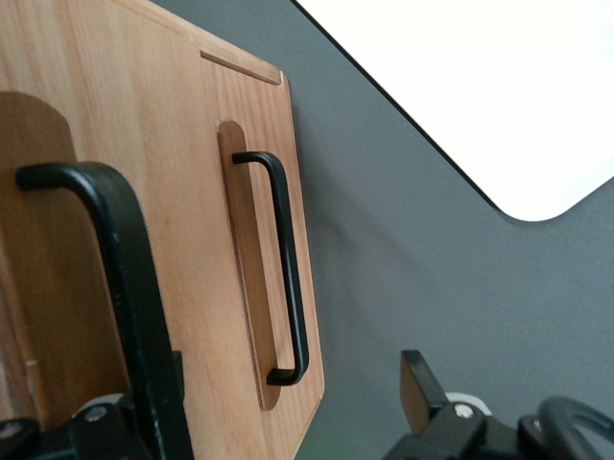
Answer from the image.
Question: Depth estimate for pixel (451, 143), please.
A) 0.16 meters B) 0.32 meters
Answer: B) 0.32 meters

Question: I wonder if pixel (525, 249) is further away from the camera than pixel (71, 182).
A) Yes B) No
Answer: A) Yes

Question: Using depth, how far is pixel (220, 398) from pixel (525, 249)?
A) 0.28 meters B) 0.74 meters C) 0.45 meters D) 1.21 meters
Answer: A) 0.28 meters

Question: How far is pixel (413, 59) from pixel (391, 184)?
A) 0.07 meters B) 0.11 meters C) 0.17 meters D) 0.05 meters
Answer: B) 0.11 meters

